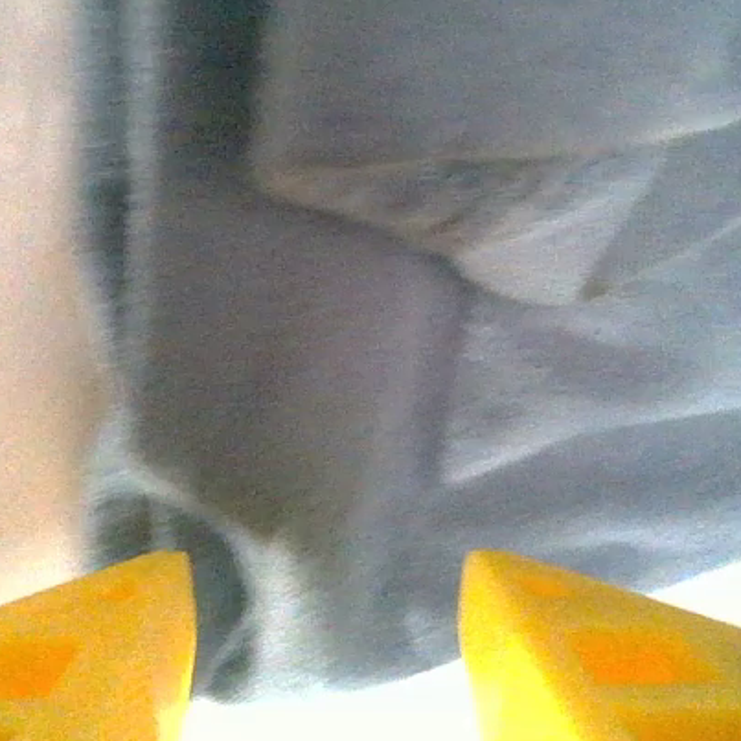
The distance from the fingertips to the grey cloth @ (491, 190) is 6.1 cm.
